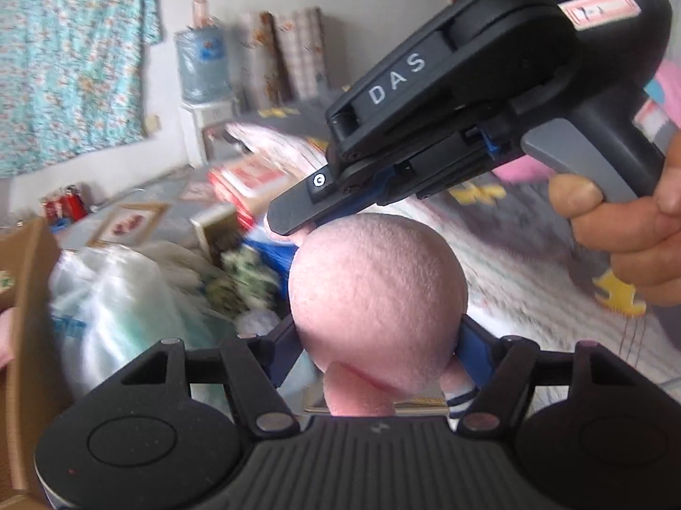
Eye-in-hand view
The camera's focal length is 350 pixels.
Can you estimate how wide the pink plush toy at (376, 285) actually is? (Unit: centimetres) 6.5 centimetres
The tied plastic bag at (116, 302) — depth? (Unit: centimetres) 19.4 centimetres
